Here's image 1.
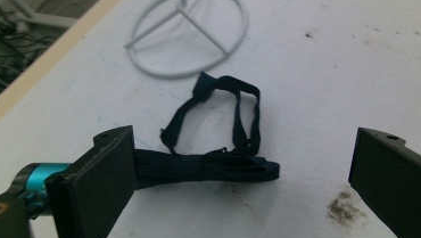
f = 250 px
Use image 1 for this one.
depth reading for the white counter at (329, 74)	21 centimeters
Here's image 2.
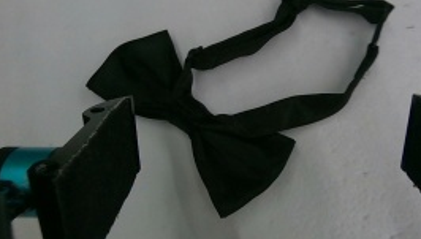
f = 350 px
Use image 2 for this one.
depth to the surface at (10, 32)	19 centimeters
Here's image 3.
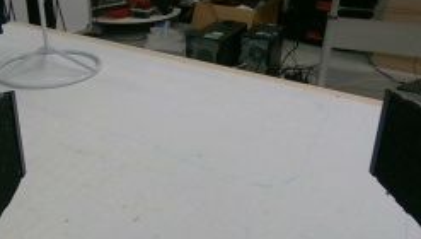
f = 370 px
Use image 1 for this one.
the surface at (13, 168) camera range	25 centimeters
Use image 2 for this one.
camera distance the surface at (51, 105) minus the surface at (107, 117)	9 centimeters
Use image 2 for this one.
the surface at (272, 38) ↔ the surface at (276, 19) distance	1 centimeter
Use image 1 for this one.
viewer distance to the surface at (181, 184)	20 centimeters
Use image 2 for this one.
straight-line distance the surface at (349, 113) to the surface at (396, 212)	5 centimeters
